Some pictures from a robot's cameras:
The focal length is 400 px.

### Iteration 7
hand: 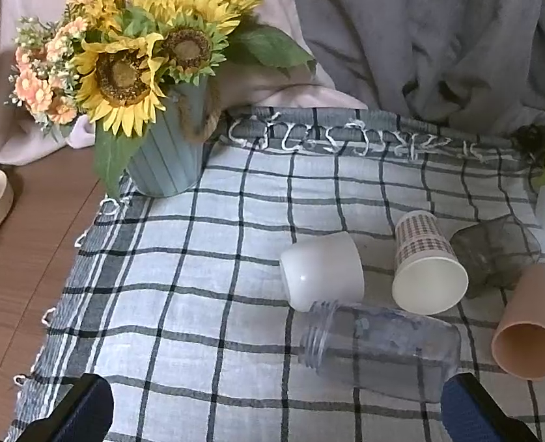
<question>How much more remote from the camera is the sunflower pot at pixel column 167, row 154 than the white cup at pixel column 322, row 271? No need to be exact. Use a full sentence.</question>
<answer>Depth-wise, the sunflower pot at pixel column 167, row 154 exceeds the white cup at pixel column 322, row 271 by 0.12 metres.</answer>

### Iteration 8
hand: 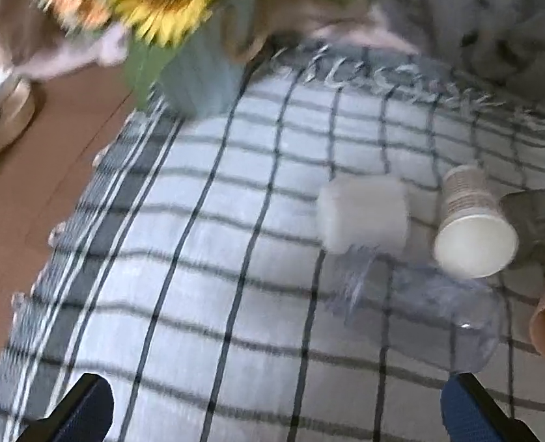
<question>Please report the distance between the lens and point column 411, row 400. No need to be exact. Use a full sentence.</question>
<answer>The camera sees point column 411, row 400 at a depth of 0.26 metres.</answer>
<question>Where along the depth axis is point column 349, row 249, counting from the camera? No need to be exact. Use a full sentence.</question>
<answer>Measured from the camera, point column 349, row 249 is 0.32 metres away.</answer>

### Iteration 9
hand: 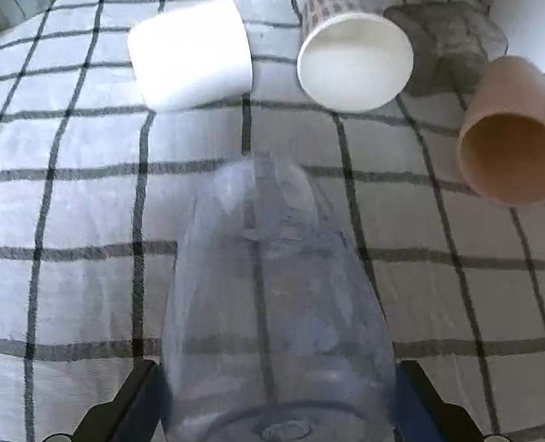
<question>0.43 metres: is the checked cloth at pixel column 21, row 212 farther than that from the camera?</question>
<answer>No</answer>
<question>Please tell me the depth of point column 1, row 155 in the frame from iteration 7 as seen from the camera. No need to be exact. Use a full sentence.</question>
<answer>The photo places point column 1, row 155 in the frame from iteration 7 at a depth of 0.60 metres.</answer>
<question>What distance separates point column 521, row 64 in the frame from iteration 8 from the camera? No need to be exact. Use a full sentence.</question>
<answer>From the lens, point column 521, row 64 in the frame from iteration 8 is about 0.44 metres away.</answer>
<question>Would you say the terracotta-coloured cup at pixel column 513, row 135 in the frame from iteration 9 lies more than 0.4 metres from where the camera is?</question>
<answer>No</answer>
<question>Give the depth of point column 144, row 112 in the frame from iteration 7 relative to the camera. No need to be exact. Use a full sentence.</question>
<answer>Relative to the camera, point column 144, row 112 in the frame from iteration 7 sits at a depth of 0.33 metres.</answer>
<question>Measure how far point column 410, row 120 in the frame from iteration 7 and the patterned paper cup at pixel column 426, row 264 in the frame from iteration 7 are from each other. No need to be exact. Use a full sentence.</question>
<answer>The real-world distance between point column 410, row 120 in the frame from iteration 7 and the patterned paper cup at pixel column 426, row 264 in the frame from iteration 7 is approximately 0.30 metres.</answer>
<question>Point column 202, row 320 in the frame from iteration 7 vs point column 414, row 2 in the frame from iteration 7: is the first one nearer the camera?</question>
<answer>Yes</answer>
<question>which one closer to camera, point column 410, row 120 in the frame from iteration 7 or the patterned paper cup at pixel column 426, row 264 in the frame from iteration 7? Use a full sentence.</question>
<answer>Of point column 410, row 120 in the frame from iteration 7 and the patterned paper cup at pixel column 426, row 264 in the frame from iteration 7, nearest the camera position is the patterned paper cup at pixel column 426, row 264 in the frame from iteration 7.</answer>
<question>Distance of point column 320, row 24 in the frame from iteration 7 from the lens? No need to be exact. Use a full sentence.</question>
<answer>The distance from the camera to point column 320, row 24 in the frame from iteration 7 is 0.54 metres.</answer>
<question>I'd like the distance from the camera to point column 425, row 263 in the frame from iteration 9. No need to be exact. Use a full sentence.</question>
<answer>The camera's distance to point column 425, row 263 in the frame from iteration 9 comes out to 0.21 metres.</answer>
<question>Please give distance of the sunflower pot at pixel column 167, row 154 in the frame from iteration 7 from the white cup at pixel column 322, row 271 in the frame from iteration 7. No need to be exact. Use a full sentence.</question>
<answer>The 3D distance between the sunflower pot at pixel column 167, row 154 in the frame from iteration 7 and the white cup at pixel column 322, row 271 in the frame from iteration 7 comes to 0.24 metres.</answer>
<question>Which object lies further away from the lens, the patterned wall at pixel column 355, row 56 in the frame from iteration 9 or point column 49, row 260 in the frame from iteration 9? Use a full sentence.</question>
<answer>Depth comparison of the patterned wall at pixel column 355, row 56 in the frame from iteration 9 and point column 49, row 260 in the frame from iteration 9: the farther is the patterned wall at pixel column 355, row 56 in the frame from iteration 9.</answer>
